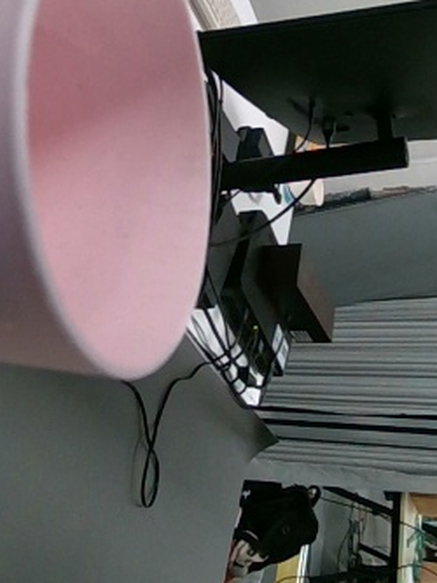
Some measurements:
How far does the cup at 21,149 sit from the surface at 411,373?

247.1 cm

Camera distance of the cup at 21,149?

7.1 cm

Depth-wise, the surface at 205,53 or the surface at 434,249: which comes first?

the surface at 205,53

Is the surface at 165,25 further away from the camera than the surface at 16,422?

no

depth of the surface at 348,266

246.2 cm

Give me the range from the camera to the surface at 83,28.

11.5 cm

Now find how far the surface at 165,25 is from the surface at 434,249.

236.5 cm

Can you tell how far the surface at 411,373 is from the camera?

242.5 cm

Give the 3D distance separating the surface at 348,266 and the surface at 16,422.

192.2 cm

